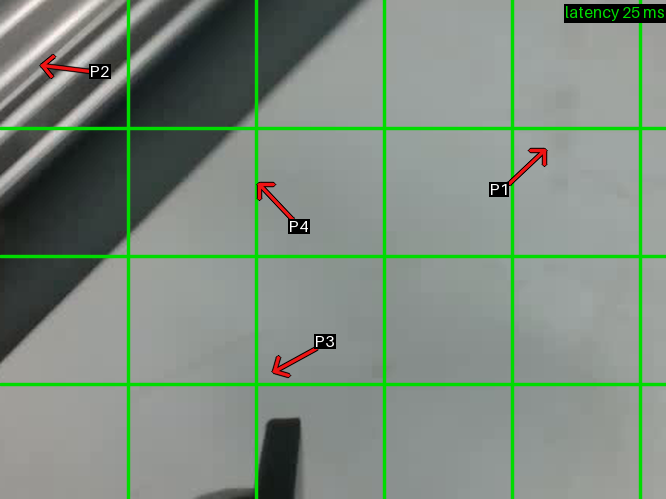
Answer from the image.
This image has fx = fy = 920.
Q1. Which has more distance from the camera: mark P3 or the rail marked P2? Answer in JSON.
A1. {"answer": "rail marked P2"}

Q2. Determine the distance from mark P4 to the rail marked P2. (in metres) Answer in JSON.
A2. {"answer_m": 0.111}

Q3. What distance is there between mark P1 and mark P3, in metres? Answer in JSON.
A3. {"answer_m": 0.157}

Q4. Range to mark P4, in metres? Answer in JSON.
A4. {"answer_m": 0.412}

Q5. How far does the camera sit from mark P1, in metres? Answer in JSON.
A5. {"answer_m": 0.414}

